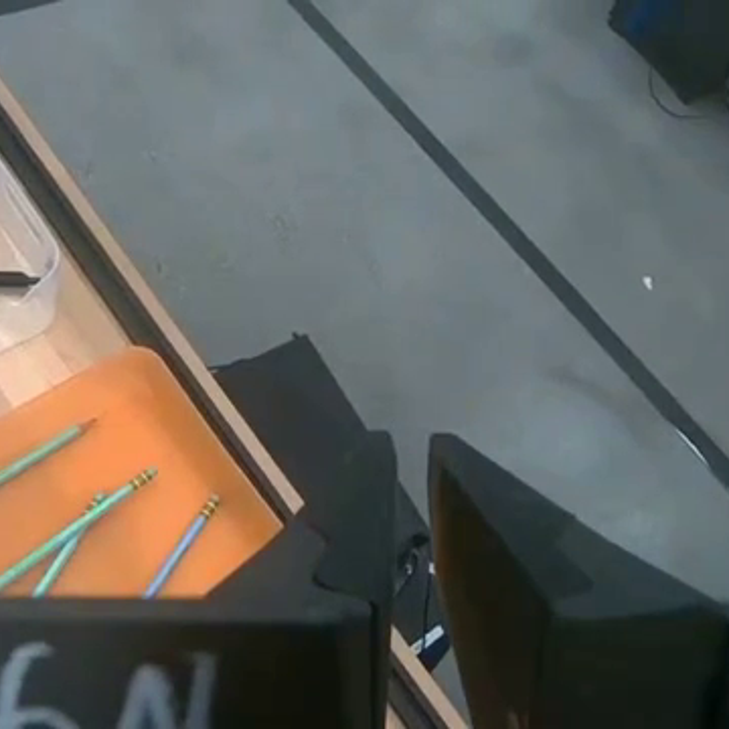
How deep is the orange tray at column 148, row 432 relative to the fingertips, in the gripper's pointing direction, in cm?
approximately 34 centimetres
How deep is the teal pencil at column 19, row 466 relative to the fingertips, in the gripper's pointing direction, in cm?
approximately 30 centimetres
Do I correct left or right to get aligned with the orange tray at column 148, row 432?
left
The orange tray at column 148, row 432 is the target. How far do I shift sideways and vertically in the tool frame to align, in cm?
left by 15 centimetres and down by 17 centimetres
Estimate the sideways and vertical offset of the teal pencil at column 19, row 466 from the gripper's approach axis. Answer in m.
left by 0.23 metres and down by 0.17 metres
